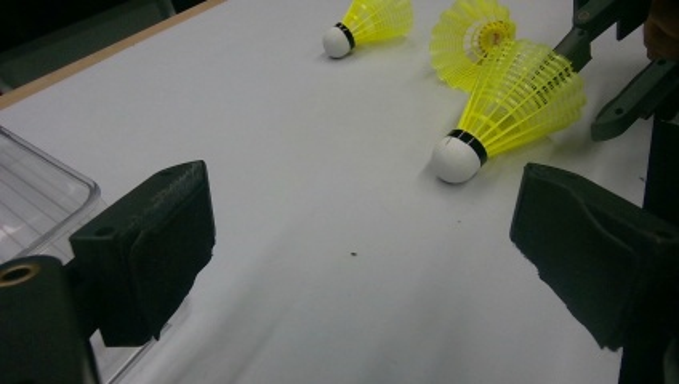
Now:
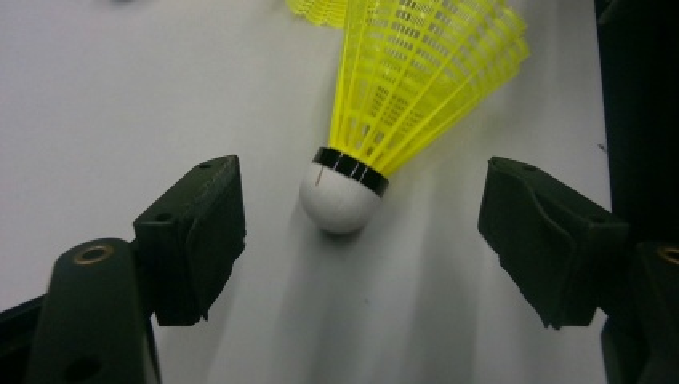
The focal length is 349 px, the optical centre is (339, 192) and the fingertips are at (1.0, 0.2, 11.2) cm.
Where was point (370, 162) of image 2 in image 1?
[480, 139]
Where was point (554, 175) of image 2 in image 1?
[603, 185]
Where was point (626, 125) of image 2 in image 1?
[665, 170]
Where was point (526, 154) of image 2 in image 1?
[581, 172]
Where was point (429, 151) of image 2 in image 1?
[514, 158]
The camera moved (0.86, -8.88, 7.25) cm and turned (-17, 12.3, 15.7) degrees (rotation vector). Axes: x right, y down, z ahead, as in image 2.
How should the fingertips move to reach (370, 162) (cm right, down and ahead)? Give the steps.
In image 1: (480, 139)
Lens distortion: small
With the camera's turn undone = (480, 139) rotated by (17, -12.3, -15.7) degrees = (375, 3)
Disparity in y = 3 - 162 = -159 px
Pixels from centre = 3 - 192 = -189 px
Depth = (focal length · move down - pixels from centre · move ahead) / disparity = (349 · (-8.88) - (-189) · 7.25) / (-159) = (-3099.12 - (-1370.25)) / (-159) = -1728.87 / (-159) = 10.9 cm
Right of the camera = (x - centre x) · depth / focal length = (370 - 339) · 10.9 / 349 = 1.0 cm
Down from the camera = (y - centre y) · depth / focal length = (162 - 192) · 10.9 / 349 = -0.9 cm
From the fingertips = (right, down, depth) - fingertips = (1.0, -0.9, 10.9) - (1.0, 0.2, 11.2) = (0.0, -1.1, -0.3) cm
Would the fingertips close on that exact spot? maybe
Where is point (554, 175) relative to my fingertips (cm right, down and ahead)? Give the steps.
In image 1: (603, 185)
Lens distortion: small
With the camera's turn undone = (603, 185) rotated by (17, -12.3, -15.7) degrees = (491, 27)
Disparity in y = 27 - 175 = -148 px
Pixels from centre = 27 - 192 = -165 px
Depth = (focal length · move down - pixels from centre · move ahead) / disparity = (349 · (-8.88) - (-165) · 7.25) / (-148) = (-3099.12 - (-1196.25)) / (-148) = -1902.87 / (-148) = 12.9 cm
Right of the camera = (x - centre x) · depth / focal length = (554 - 339) · 12.9 / 349 = 7.9 cm
Down from the camera = (y - centre y) · depth / focal length = (175 - 192) · 12.9 / 349 = -0.6 cm
From the fingertips = (right, down, depth) - fingertips = (7.9, -0.6, 12.9) - (1.0, 0.2, 11.2) = (6.9, -0.8, 1.7) cm
Would the fingertips close on that exact spot? no
